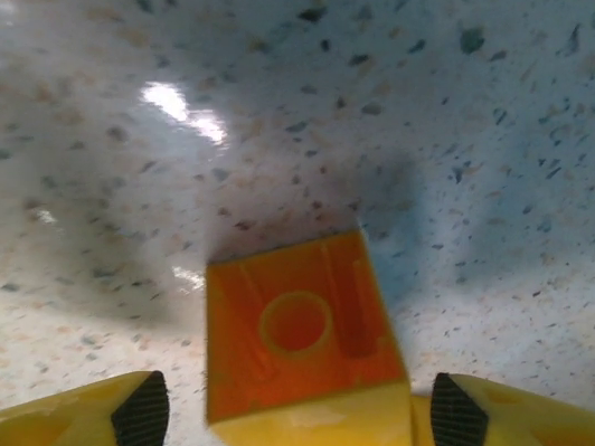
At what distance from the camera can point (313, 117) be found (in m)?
0.066

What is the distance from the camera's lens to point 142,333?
0.100 m

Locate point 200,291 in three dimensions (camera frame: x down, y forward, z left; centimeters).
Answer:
(1.4, 9.2, 2.0)

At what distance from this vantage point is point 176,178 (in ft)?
0.229

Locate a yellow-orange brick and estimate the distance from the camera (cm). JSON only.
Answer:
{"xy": [299, 335], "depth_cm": 7.5}

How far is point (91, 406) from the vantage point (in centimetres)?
7.1

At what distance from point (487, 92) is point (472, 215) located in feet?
0.090

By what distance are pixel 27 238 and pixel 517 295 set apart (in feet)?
0.361

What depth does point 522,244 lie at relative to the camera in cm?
9.5

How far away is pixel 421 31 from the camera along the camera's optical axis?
0.059m

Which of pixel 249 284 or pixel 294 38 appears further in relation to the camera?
pixel 249 284

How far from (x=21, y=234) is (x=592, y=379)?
19.0 cm

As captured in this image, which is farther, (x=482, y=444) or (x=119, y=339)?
(x=119, y=339)

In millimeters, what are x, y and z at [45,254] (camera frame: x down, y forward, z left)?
(6, 78, 46)

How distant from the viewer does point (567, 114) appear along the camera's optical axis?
7.2 cm

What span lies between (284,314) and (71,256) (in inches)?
1.60

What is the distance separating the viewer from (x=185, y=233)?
0.079 metres

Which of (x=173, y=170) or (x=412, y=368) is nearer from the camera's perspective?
(x=173, y=170)
